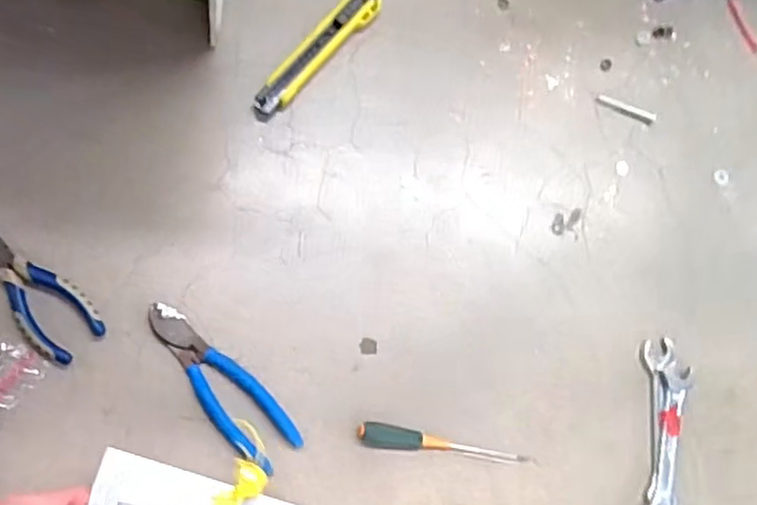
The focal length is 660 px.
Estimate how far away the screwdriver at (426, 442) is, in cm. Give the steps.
Opposite edges: (357, 434), (530, 459)
True span across the line of sight: about 14.9 cm
Span in the image = sqrt((530 - 357)^2 + (459 - 434)^2) = 175 px
Depth = focal length * true span / span in the image = 660 * 14.9 / 175 = 56.2 cm
